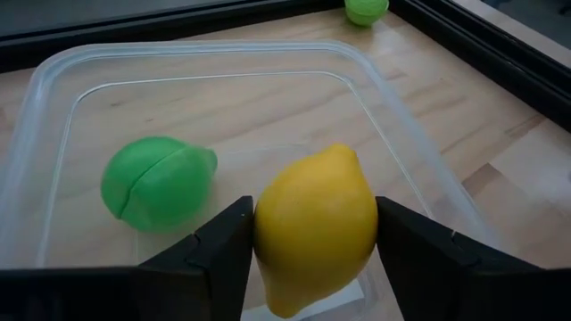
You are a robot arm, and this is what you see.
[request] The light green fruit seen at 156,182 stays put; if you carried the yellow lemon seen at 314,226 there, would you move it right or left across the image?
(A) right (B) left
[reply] (B) left
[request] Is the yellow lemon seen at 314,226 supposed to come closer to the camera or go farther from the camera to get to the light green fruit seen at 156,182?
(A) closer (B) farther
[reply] (B) farther
